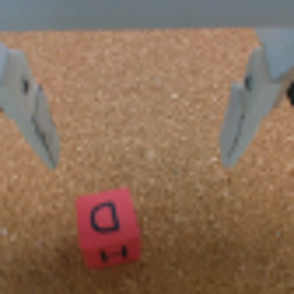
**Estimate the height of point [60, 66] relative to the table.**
0.0 cm.

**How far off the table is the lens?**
23.8 cm.

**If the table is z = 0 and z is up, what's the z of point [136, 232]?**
3.4 cm.

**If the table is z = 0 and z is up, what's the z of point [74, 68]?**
0.0 cm.

